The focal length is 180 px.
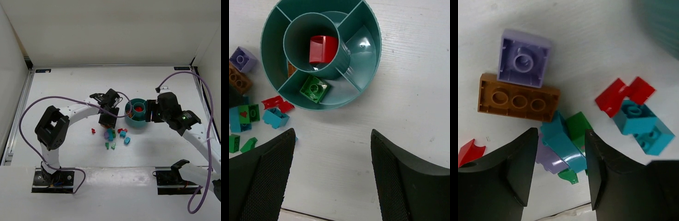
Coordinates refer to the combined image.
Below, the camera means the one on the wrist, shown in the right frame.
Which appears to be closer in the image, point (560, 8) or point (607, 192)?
point (607, 192)

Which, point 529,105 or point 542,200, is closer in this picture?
point 529,105

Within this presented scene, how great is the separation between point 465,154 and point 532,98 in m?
0.086

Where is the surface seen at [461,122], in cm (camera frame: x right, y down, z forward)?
(-10.1, 1.1, 16.8)

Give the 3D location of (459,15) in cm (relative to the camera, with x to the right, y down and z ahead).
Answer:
(-7.3, -6.4, 11.9)

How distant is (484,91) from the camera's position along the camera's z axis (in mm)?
145

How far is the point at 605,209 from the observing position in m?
0.074

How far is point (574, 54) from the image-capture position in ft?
0.493

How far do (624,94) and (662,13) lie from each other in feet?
0.266

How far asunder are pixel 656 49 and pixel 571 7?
8.6 cm

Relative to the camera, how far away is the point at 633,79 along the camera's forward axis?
175 millimetres

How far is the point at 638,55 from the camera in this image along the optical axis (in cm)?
16.1

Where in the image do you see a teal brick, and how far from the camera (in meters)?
[569,154], 0.173 meters

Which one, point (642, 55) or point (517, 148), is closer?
point (517, 148)

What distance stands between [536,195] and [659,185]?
0.259 m

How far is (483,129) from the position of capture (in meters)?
0.176

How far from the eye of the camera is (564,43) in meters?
0.144

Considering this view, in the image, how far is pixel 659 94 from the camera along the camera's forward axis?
0.193m
